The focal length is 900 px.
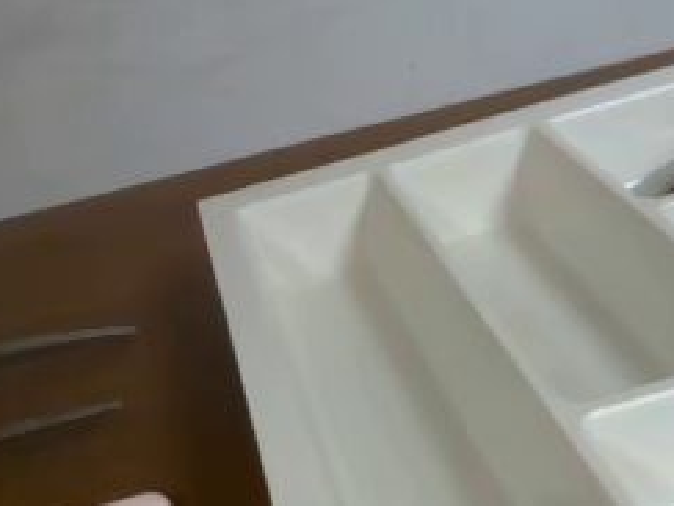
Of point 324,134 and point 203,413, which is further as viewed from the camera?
point 324,134

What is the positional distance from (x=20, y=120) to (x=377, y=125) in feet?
0.783

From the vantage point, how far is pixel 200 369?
0.415m

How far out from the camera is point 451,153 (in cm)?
45.1

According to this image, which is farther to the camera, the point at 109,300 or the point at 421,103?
the point at 421,103

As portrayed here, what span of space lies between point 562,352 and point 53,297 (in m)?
0.281

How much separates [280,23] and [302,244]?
0.191 m

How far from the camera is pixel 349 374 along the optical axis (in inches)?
15.70

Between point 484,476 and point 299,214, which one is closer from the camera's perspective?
point 484,476

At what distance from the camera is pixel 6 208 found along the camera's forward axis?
0.603 meters

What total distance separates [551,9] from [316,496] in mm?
448

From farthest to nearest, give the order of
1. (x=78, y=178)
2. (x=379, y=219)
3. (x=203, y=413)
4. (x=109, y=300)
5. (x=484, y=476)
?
1. (x=78, y=178)
2. (x=109, y=300)
3. (x=379, y=219)
4. (x=203, y=413)
5. (x=484, y=476)

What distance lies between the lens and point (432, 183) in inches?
17.95

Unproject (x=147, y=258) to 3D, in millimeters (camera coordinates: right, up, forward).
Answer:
(-112, -3, 519)

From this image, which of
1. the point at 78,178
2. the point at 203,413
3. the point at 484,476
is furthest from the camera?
the point at 78,178

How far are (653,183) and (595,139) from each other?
0.127 feet

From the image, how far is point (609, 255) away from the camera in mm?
392

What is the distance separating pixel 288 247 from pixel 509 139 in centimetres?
12.1

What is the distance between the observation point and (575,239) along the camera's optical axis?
1.376 ft

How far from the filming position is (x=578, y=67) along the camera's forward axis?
0.634m

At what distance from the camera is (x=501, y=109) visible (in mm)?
608

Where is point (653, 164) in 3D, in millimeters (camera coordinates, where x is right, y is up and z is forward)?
(161, 45, 479)

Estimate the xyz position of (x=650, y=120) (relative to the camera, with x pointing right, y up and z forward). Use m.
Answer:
(0.157, 0.067, 0.470)
